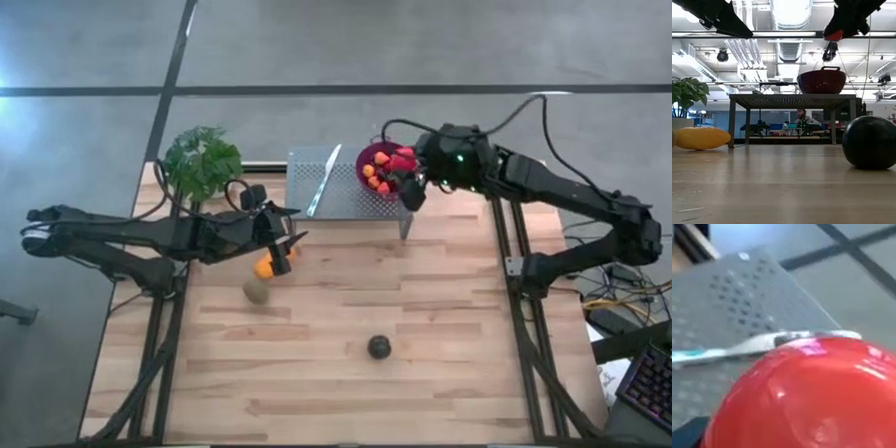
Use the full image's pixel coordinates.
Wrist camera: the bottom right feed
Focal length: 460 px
Looking through the camera, the spot at <697, 255> is about 61.9 centimetres away.
From the camera's viewpoint, the farther of the spot at <831, 414> and the spot at <871, 336> is the spot at <871, 336>.
For the spot at <776, 270> versus the spot at <769, 430>, closer to the camera is the spot at <769, 430>.
The real-world distance between the spot at <697, 255> and the spot at <687, 277> is approximately 23.0 centimetres.
The range from the camera to the spot at <687, 277> is 39.8 centimetres.
